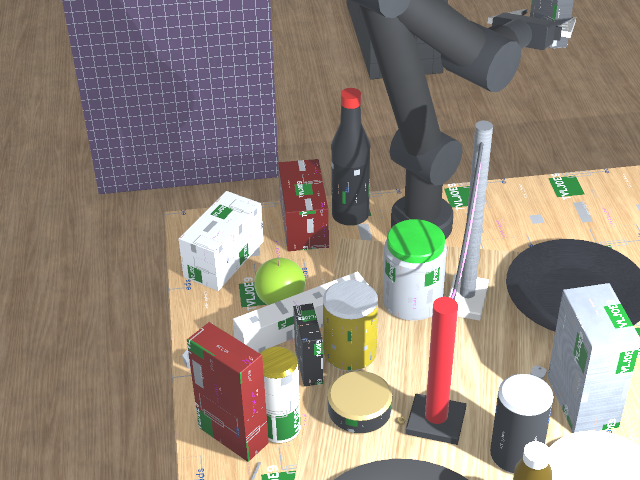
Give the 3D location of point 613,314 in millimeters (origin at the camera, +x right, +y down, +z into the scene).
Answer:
(364, 92, 1373)

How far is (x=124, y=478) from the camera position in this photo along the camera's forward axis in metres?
2.325

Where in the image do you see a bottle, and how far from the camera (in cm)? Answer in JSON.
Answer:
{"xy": [350, 163], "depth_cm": 168.4}

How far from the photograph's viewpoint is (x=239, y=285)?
1.665 meters

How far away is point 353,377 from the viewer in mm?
1477

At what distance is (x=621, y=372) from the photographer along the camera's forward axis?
4.511 ft

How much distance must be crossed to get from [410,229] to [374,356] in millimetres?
185

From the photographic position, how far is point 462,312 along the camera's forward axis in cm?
159.8

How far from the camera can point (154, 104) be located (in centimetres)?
287.2

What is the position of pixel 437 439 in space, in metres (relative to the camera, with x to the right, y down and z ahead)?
(0.152, 0.258, 1.434)

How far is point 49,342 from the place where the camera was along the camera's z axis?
2.624 meters

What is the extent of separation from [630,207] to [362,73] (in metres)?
1.791

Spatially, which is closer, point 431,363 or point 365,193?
point 431,363

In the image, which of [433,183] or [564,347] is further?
[433,183]

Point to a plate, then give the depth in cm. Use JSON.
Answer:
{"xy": [569, 269], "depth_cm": 167.4}

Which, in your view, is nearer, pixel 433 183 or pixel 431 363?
pixel 431 363

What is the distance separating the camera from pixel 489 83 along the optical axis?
148.5 centimetres

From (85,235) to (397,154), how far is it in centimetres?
146.2

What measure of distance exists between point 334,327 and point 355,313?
39 mm
